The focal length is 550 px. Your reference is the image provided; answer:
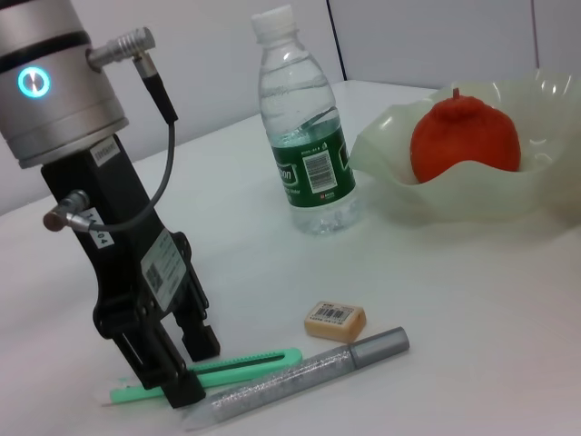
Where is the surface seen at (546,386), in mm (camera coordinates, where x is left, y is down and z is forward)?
(-118, 79, 262)

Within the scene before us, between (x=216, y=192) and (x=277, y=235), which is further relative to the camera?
(x=216, y=192)

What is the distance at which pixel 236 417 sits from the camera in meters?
0.30

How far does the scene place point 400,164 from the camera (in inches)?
19.41

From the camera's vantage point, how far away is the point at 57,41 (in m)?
0.25

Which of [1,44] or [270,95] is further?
[270,95]

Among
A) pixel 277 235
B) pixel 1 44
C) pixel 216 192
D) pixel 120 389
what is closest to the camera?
pixel 1 44

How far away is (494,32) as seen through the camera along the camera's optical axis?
2.052 ft

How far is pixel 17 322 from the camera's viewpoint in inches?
18.47

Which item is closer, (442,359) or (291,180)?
(442,359)

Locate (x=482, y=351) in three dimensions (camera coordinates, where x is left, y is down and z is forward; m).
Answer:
(-0.098, 0.070, 0.294)

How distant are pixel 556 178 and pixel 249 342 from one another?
0.23 metres

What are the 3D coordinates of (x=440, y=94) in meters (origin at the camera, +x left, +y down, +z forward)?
(-0.137, -0.119, 0.528)

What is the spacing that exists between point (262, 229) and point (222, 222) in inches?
2.22

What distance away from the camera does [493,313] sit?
318 mm

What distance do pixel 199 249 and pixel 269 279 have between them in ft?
0.35

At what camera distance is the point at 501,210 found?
386 millimetres

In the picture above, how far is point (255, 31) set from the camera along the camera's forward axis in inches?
15.98

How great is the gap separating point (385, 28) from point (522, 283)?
55.7 cm

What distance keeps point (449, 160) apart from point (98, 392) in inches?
11.97

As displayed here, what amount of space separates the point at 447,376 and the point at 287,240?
0.21 meters

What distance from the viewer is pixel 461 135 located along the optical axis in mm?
435

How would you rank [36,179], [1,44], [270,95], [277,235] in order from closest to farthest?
[1,44], [270,95], [277,235], [36,179]
